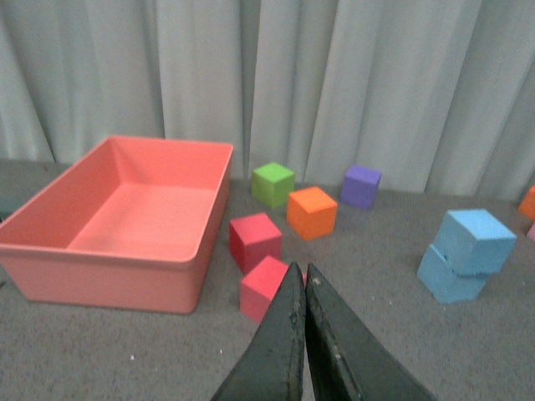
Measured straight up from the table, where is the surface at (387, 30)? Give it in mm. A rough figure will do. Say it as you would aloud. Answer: three hundred nine millimetres
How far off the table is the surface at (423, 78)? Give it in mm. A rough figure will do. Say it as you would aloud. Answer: two hundred thirty-seven millimetres
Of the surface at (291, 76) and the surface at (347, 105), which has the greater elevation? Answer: the surface at (291, 76)
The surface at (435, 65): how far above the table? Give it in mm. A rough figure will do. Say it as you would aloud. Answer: two hundred sixty millimetres
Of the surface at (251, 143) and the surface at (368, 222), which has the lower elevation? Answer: the surface at (368, 222)
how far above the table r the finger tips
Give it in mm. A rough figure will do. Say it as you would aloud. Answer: two hundred eighty-one millimetres
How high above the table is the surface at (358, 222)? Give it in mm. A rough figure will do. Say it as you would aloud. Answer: zero millimetres
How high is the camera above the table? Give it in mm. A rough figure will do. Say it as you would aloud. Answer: three hundred fifty-one millimetres
